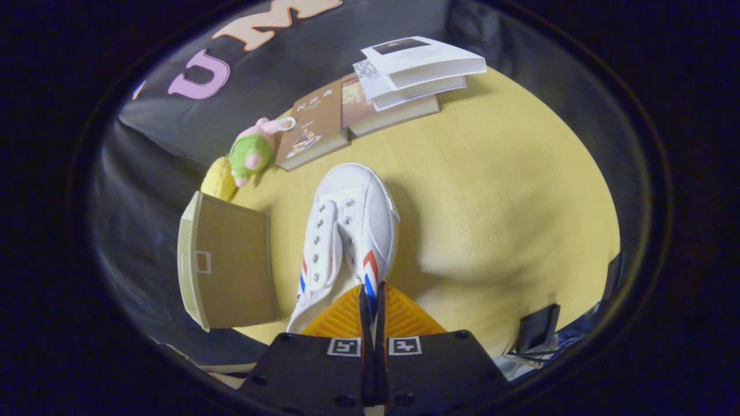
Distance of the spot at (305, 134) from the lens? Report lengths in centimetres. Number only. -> 34.1
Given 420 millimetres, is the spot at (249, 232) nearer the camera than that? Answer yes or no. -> Yes.
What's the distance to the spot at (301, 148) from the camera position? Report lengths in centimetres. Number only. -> 32.9
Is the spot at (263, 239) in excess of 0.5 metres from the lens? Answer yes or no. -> No.
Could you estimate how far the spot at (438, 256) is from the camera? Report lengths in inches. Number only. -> 8.6
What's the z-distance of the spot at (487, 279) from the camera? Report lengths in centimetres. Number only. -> 18.5
